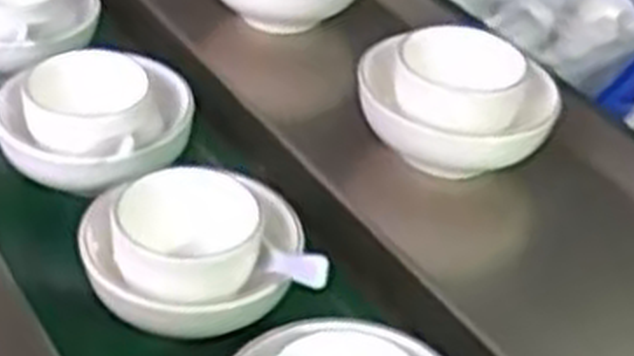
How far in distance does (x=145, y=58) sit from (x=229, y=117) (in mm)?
101

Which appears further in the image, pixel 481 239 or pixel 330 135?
pixel 330 135

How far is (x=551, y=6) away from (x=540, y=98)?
1.44m

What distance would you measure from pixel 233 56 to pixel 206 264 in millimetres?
274

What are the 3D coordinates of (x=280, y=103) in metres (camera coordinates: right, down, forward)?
(-0.026, -0.053, 0.842)

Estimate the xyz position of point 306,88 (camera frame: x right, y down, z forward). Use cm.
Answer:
(-0.7, -6.4, 83.7)

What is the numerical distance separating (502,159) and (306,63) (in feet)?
0.67

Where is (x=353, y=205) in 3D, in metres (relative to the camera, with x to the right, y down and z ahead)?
(0.022, 0.016, 0.719)

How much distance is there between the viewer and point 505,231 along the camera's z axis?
2.300 ft

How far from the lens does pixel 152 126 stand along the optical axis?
0.69 m

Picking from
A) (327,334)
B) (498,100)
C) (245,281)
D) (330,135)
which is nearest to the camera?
(327,334)

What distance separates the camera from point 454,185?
698 millimetres

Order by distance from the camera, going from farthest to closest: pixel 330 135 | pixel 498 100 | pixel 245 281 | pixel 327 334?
pixel 330 135
pixel 498 100
pixel 245 281
pixel 327 334

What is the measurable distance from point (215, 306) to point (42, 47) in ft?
0.84

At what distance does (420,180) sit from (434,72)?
6.7 centimetres

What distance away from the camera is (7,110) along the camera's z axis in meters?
0.73

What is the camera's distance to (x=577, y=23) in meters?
2.05

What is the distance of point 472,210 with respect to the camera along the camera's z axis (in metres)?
0.70

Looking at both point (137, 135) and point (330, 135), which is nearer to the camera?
point (137, 135)

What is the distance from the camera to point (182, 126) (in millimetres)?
710

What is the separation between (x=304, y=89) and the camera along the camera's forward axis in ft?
2.75

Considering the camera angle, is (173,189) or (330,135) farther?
(330,135)

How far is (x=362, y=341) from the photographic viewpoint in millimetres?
553
